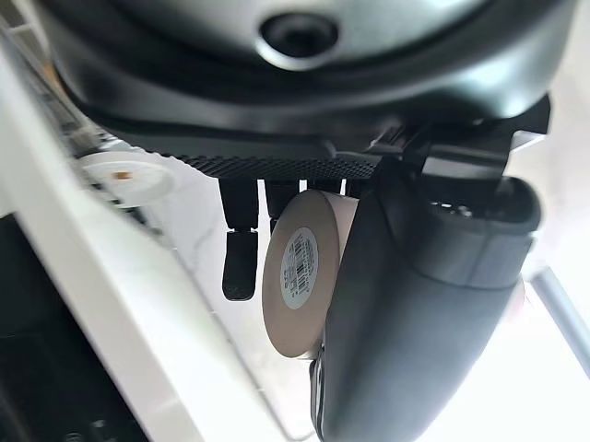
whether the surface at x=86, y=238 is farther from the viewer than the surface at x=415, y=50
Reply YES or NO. YES
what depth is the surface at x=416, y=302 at Somewhere near 5.6 centimeters.
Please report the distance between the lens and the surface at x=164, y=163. I'd say 45.4 centimeters.
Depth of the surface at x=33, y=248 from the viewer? About 26.4 centimeters from the camera.
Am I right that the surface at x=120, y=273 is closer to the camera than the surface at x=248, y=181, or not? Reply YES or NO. NO
